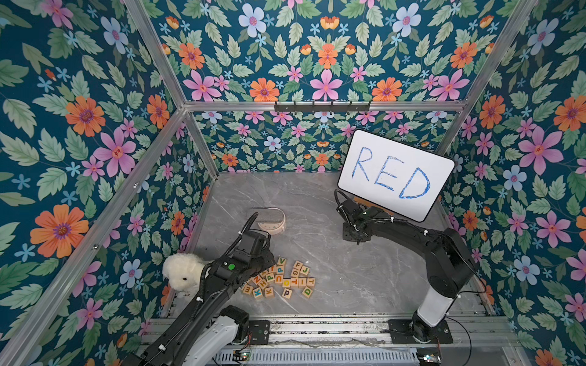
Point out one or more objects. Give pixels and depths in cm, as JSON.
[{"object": "aluminium base rail", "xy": [300, 331], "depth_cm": 76.5}, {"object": "wooden block purple P", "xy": [287, 293], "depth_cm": 81.0}]
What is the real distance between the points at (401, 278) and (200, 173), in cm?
105.1
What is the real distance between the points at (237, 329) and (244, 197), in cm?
62.9
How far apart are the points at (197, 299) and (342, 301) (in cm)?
52.5
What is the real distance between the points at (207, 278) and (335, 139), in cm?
83.2
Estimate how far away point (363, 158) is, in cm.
98.1
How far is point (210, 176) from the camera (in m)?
1.241
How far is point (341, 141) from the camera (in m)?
1.108
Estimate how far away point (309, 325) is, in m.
0.775
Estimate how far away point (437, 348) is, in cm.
73.2
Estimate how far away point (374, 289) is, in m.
0.853
